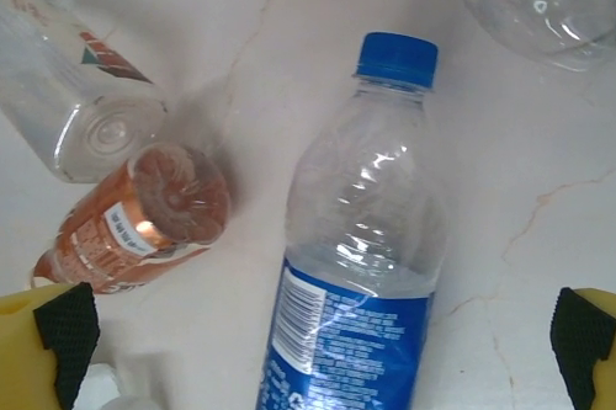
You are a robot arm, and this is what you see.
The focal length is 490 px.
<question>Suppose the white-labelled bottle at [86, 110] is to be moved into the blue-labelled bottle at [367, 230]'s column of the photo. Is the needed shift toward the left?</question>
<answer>No</answer>
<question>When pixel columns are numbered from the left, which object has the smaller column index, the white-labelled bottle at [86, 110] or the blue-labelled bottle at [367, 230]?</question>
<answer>The white-labelled bottle</answer>
